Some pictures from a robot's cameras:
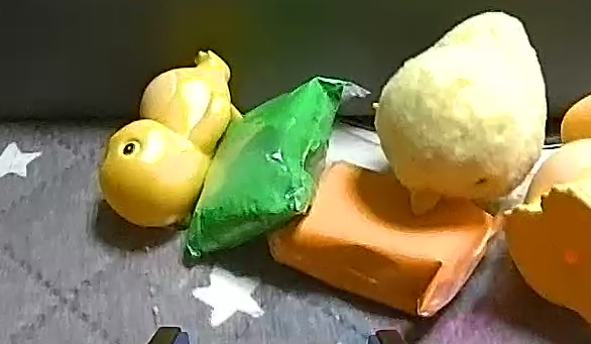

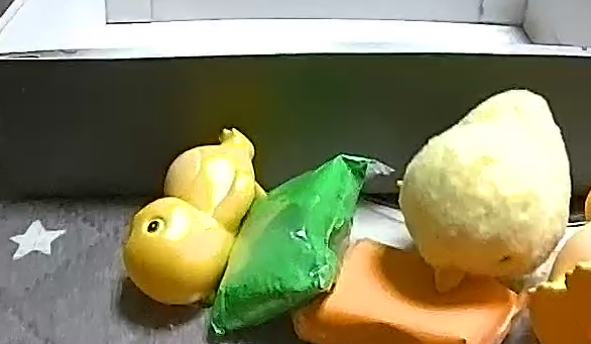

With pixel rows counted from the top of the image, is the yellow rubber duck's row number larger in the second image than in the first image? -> yes
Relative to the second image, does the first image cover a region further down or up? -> down
